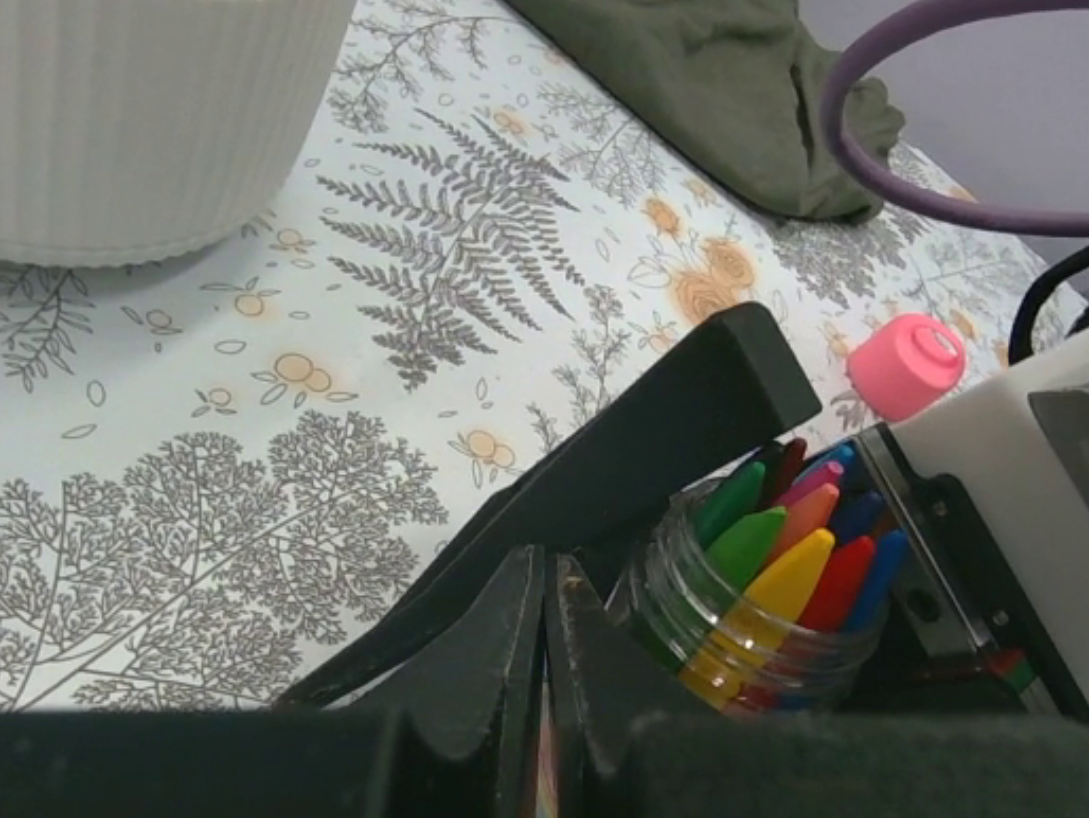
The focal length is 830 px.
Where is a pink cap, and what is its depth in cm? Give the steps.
Position in the image: (914, 359)
Edge pixels: (865, 398), (950, 331)
Apparent size = sqrt((950 - 865)^2 + (398 - 331)^2) = 108 px
Real size: about 5.0 cm
Distance from the camera = focal length * real size / apparent size = 830 * 5.0 / 108 = 38.4 cm
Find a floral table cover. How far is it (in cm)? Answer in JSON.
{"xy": [179, 471], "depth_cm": 20.6}
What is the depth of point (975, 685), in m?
0.13
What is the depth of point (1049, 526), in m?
0.13
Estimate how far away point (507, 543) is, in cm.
15.1
